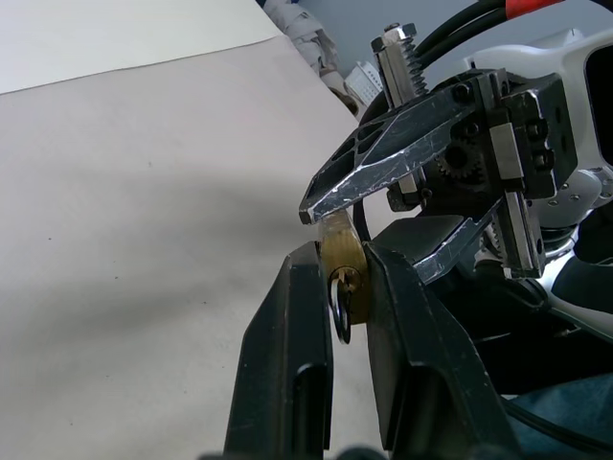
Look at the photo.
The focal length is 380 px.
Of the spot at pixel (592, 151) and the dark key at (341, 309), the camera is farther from the spot at pixel (592, 151).
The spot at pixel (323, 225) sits 96 mm from the camera.
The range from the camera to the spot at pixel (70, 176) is 219 mm.
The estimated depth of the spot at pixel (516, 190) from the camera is 129 mm.
